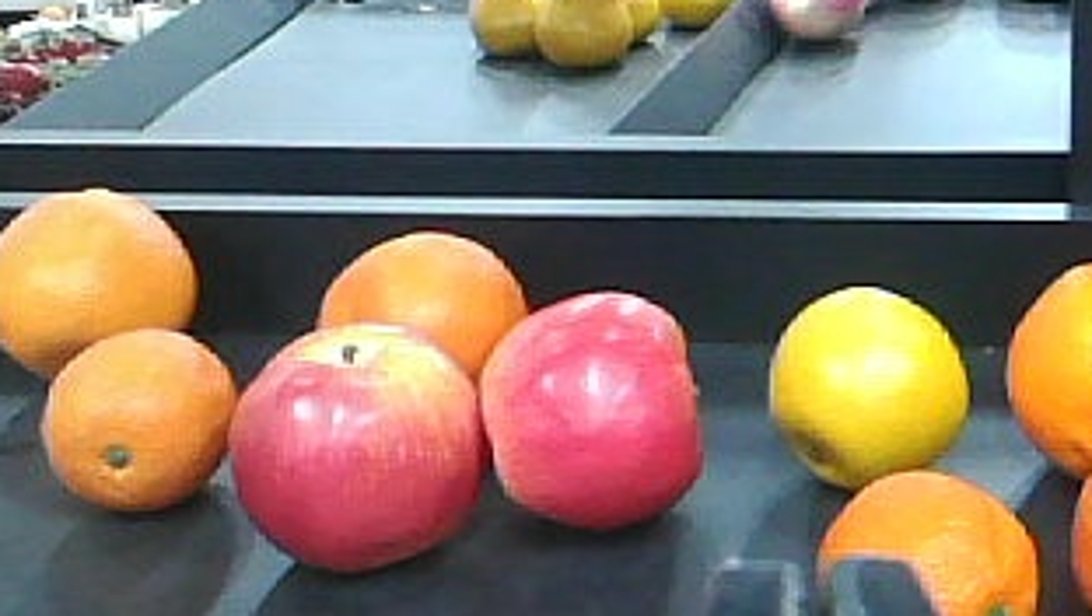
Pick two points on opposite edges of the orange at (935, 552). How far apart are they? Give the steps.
Physical span ≈ 7.1 cm
Opposite edges: (852, 501), (1034, 614)
Span in pixels = √((1034 - 852)² + (614 - 501)²) = 214 px
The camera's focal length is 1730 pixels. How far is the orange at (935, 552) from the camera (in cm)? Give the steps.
Distance from the camera = focal length × physical span / span in pixels = 1730 × 7.1 / 214 = 57.4 cm
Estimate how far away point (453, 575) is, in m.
0.67
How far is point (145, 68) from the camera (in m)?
1.28
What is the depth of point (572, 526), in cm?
67.7
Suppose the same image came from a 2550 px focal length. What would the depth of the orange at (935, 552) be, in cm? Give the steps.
Distance from the camera = focal length × physical span / span in pixels = 2550 × 7.1 / 214 = 84.6 cm
